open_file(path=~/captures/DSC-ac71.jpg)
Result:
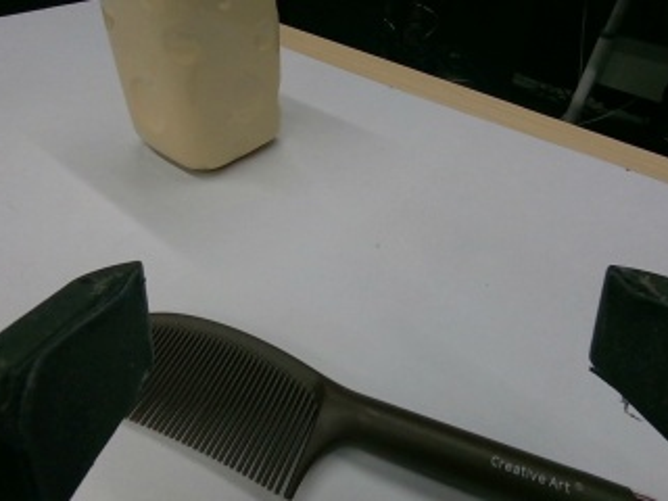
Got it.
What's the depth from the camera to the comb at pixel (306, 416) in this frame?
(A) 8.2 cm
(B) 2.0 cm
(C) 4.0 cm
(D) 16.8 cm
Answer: D
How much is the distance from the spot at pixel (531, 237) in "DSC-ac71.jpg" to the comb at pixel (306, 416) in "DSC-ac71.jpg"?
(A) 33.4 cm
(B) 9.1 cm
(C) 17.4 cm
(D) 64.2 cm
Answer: C
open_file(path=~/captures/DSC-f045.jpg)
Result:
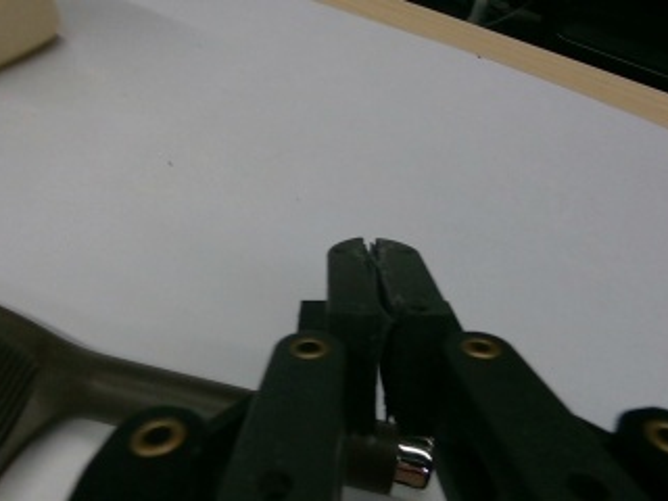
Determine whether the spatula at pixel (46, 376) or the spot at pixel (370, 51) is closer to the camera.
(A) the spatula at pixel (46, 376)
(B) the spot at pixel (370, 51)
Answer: A
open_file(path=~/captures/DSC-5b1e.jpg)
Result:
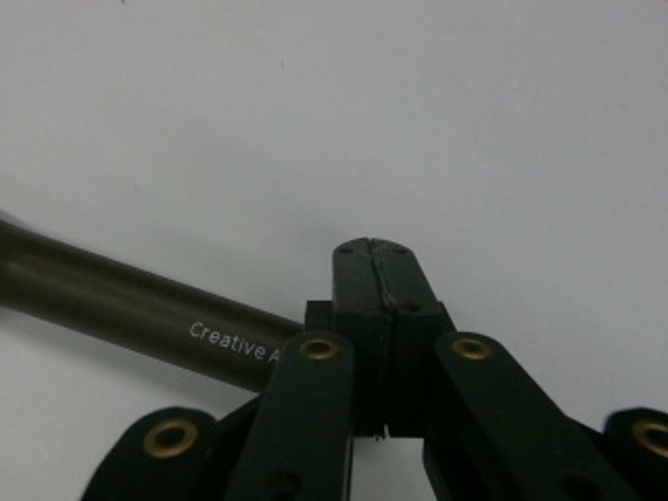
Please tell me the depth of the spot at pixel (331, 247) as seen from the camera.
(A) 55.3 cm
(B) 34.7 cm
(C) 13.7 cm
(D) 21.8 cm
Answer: C
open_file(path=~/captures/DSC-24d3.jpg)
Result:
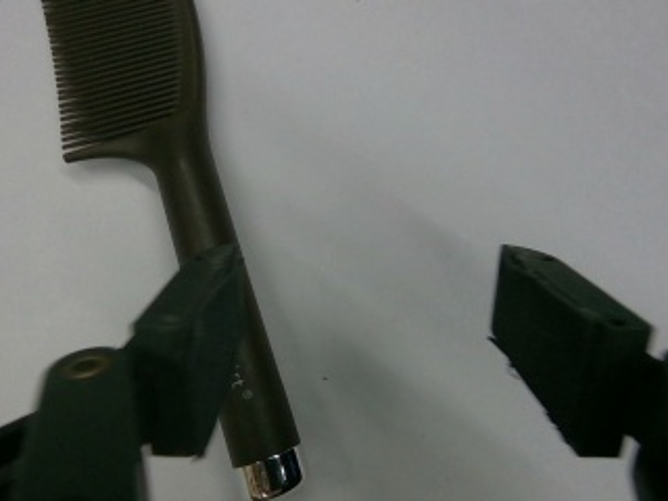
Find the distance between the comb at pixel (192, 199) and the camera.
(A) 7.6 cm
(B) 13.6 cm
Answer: B
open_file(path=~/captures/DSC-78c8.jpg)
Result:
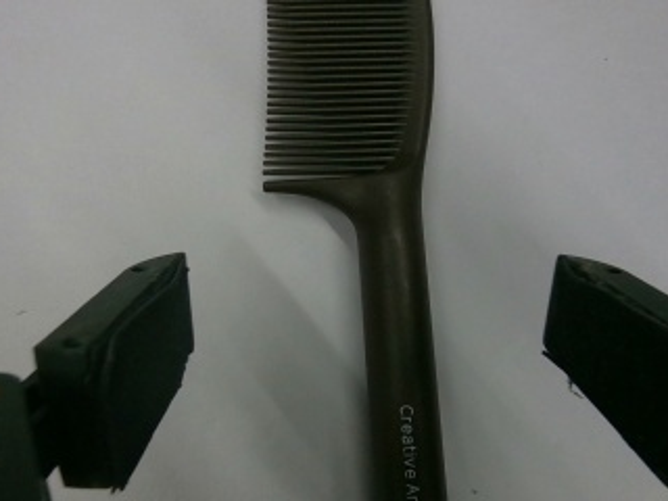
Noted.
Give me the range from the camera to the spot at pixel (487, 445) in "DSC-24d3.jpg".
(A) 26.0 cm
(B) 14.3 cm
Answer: B
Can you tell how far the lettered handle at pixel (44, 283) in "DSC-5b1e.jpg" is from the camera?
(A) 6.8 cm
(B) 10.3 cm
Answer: B
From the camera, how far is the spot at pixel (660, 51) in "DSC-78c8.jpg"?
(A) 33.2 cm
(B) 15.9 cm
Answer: B
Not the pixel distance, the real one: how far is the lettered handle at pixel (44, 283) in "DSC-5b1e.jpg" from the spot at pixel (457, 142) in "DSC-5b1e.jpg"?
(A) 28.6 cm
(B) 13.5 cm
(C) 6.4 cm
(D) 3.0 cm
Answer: B
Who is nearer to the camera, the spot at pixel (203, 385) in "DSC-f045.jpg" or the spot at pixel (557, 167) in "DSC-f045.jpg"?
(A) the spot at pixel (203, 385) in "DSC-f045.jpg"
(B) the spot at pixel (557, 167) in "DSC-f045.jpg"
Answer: A
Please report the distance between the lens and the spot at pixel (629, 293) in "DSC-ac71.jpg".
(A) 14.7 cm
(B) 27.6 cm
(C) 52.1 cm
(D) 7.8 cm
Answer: D
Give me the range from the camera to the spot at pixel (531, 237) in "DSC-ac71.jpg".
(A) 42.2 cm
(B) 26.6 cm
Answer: B
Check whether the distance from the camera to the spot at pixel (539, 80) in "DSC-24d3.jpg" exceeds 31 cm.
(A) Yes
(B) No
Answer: B
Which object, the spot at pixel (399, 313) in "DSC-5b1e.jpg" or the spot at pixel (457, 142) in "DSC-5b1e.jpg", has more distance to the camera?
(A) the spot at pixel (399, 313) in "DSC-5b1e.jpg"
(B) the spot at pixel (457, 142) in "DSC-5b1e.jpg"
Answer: B
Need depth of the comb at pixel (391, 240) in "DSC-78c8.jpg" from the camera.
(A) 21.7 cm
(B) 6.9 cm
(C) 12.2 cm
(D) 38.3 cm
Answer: C
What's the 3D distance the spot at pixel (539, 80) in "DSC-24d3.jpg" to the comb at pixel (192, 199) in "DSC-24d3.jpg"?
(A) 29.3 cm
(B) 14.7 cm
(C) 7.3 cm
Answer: B
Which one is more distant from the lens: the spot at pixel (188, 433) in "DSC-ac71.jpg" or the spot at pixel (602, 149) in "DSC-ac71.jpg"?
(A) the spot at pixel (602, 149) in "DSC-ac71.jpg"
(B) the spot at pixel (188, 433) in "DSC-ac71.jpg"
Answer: A
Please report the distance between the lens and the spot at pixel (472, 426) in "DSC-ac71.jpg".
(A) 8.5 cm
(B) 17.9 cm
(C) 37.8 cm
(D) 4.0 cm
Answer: B
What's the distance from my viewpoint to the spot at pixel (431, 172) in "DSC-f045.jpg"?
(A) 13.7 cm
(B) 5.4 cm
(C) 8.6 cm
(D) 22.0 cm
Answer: D
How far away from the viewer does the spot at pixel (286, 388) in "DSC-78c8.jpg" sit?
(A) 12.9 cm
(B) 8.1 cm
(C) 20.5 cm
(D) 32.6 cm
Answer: A
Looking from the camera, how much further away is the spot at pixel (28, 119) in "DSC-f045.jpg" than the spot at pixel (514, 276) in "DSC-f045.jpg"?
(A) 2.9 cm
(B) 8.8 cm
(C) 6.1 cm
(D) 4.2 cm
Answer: A
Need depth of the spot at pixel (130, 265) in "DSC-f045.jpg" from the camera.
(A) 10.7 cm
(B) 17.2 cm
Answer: B
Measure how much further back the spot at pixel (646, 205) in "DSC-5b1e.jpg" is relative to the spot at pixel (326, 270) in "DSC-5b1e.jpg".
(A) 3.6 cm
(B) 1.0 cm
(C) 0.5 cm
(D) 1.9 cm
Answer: A
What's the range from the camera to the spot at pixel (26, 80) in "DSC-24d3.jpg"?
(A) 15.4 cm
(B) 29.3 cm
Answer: A
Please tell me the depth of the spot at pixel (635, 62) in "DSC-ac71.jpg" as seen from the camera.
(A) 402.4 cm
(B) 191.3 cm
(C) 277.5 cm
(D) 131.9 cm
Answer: D
